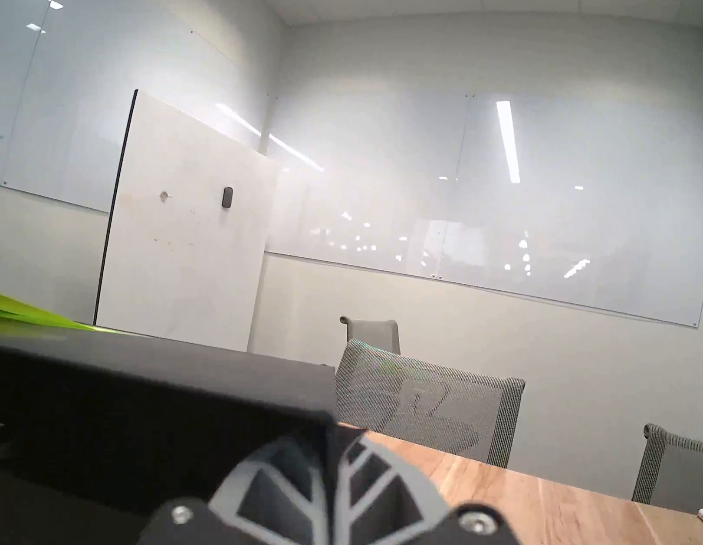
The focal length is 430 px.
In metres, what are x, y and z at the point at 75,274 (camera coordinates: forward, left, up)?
(1.997, 1.404, 0.013)

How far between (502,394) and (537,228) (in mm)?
1787

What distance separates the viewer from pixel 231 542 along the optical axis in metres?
0.06

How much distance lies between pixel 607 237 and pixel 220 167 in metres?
2.24

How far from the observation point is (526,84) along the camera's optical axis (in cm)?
259.1

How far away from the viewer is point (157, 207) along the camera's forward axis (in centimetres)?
210.6

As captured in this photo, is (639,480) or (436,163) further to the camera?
(436,163)

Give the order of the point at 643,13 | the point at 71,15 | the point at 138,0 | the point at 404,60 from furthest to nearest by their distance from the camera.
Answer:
the point at 404,60
the point at 643,13
the point at 138,0
the point at 71,15

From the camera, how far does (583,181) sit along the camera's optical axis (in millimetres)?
2396

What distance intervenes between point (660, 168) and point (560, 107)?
2.204 ft

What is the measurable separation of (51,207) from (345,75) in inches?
85.85

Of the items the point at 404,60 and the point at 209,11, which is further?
the point at 404,60

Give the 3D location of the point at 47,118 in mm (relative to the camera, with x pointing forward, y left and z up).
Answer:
(1773, 1396, 737)

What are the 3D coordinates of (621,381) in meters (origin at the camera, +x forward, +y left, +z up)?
(2.175, -1.481, -0.570)

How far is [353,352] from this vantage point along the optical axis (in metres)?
1.09

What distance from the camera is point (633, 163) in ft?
7.54

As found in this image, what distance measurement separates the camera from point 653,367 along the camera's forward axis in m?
2.12

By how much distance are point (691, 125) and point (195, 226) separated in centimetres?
286.9

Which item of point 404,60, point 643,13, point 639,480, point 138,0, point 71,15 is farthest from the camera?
point 404,60

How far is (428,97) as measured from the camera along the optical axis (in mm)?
2833

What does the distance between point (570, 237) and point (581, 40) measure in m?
1.24

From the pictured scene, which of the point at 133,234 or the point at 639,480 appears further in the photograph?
the point at 133,234

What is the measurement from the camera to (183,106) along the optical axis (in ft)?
8.23
